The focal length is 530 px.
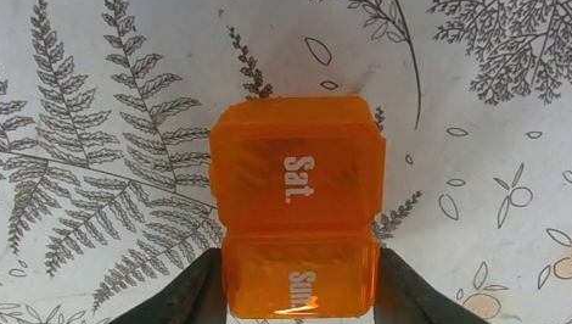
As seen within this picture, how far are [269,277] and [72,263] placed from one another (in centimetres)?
7.0

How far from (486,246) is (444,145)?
38 millimetres

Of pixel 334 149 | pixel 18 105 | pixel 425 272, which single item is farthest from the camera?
pixel 425 272

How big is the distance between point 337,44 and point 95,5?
0.196 ft

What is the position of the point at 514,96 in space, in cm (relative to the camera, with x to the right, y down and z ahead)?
(6.0, -1.7, 13.8)

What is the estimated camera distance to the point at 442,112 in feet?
0.461

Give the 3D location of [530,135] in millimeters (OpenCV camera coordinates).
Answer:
(67, -7, 142)

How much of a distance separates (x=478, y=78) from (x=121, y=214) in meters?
0.107

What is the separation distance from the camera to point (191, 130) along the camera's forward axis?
14.4cm

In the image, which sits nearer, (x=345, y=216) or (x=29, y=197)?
(x=345, y=216)

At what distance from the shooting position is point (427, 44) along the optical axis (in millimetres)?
133

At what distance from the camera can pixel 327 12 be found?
0.130 meters

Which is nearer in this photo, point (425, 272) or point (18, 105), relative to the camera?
point (18, 105)

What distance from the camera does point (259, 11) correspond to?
131 millimetres

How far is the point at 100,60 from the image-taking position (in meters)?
0.137

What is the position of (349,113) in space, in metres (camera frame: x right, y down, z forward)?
(0.015, -0.011, 0.125)

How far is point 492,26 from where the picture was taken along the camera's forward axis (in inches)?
5.15

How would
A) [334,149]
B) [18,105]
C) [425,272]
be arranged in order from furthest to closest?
1. [425,272]
2. [18,105]
3. [334,149]

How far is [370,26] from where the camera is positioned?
0.131 m

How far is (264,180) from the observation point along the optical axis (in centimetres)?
12.3

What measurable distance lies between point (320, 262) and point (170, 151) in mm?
52

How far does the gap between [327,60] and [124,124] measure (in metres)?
0.057

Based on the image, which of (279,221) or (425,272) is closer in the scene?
(279,221)
